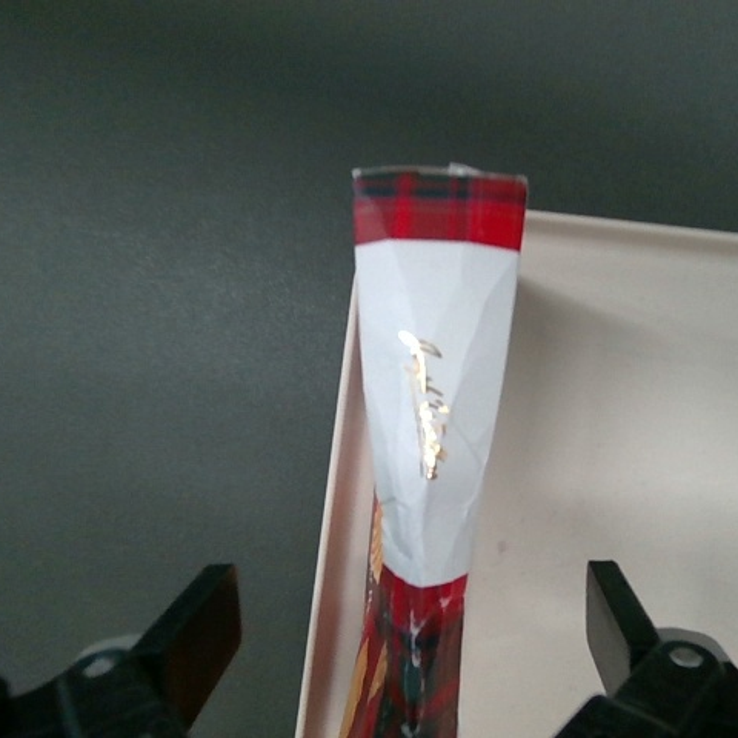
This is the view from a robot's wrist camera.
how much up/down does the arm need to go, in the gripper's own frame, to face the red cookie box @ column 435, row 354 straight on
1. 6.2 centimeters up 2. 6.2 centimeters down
1.
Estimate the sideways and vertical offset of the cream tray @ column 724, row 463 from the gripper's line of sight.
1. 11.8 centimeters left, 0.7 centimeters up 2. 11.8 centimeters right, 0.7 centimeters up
2.
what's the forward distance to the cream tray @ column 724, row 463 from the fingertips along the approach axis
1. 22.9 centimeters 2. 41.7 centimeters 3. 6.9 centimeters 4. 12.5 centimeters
3.
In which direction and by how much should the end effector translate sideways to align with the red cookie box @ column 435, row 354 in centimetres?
0.8 centimeters right.
